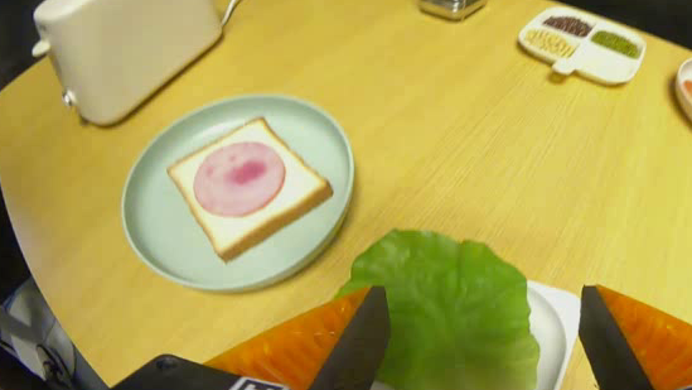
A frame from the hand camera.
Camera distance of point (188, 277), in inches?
11.8in
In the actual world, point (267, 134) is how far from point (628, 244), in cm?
31.5cm
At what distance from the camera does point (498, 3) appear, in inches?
20.4in
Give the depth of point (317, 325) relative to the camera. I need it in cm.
13.4cm
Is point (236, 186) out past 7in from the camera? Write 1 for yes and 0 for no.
1
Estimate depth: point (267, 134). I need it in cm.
35.9cm
